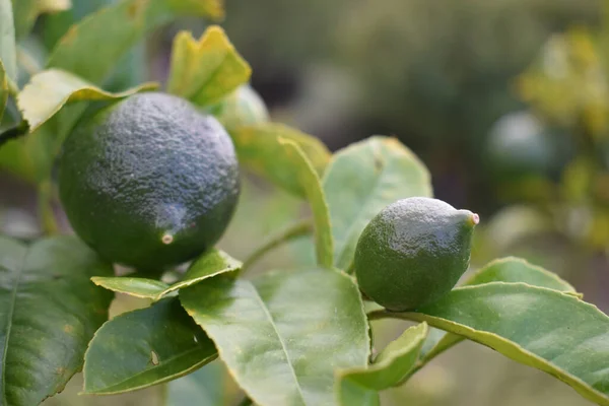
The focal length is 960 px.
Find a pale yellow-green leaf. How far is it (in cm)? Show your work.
Location: (61, 94)
Opposite edges: (17, 100), (154, 83)
Size in pixels = √((154 - 17)² + (100 - 83)²) = 138 px
Real size ≈ 4.1 cm
Depth = focal length × real size / size in pixels = 960 × 4.1 / 138 = 28.5 cm
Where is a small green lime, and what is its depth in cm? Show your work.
Location: (148, 182)
Opposite edges: (59, 182), (238, 180)
Size in pixels = √((238 - 59)² + (182 - 180)²) = 179 px
Real size ≈ 5.3 cm
Depth = focal length × real size / size in pixels = 960 × 5.3 / 179 = 28.4 cm
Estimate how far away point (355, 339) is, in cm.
25.4
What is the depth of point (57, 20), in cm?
37.1
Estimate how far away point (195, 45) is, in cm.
31.7
